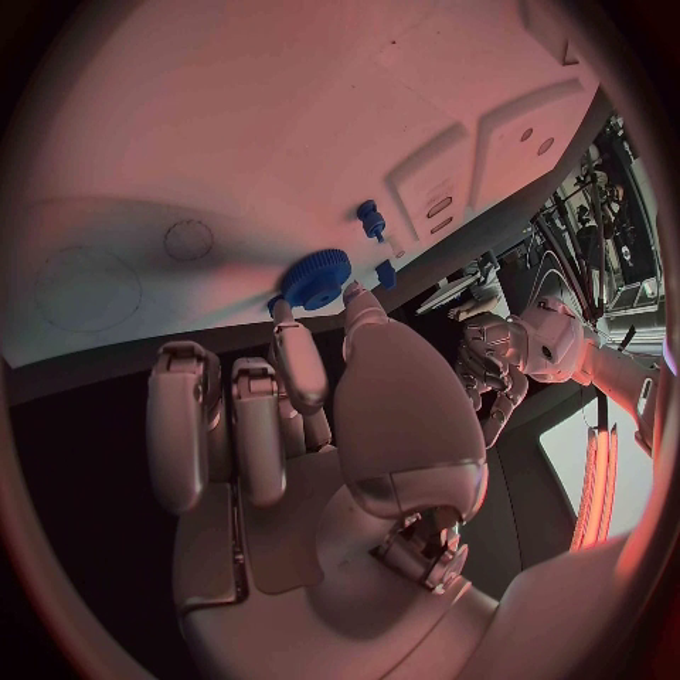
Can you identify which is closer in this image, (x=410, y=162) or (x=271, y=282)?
(x=410, y=162)

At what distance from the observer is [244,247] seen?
0.303ft

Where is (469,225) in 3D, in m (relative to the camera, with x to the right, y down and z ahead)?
(0.193, -0.130, 0.214)

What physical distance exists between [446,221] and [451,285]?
1467 mm

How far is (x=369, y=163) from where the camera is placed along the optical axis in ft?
0.26

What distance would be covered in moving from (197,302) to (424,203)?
6.58 inches

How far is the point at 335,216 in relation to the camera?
0.10 meters

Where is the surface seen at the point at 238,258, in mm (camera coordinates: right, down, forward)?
(-54, -37, 97)

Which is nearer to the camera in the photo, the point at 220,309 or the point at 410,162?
the point at 410,162

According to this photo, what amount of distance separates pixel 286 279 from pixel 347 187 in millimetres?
71

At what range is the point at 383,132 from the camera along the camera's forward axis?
63 mm

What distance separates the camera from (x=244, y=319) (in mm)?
174

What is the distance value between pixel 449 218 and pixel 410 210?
7.1 centimetres

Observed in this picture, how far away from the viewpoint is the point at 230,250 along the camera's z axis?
8.8 centimetres

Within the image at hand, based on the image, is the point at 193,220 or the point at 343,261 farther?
the point at 343,261

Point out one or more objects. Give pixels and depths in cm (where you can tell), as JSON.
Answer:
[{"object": "white board", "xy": [214, 128]}, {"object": "gear", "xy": [312, 276], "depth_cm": 13.6}]

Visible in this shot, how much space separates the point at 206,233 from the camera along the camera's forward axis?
7.0 cm

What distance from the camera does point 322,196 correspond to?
87mm
